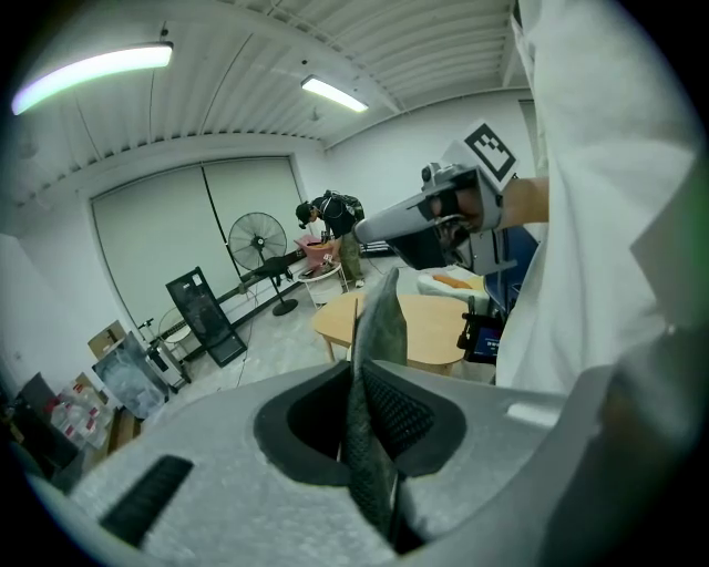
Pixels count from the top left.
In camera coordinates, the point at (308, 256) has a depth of 310.5 cm.
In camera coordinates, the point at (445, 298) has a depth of 98.5 cm.
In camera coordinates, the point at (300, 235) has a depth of 350.8 cm.
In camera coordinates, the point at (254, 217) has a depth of 197.9 cm.
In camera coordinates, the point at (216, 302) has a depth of 149.2 cm.
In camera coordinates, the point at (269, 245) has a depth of 221.5 cm.
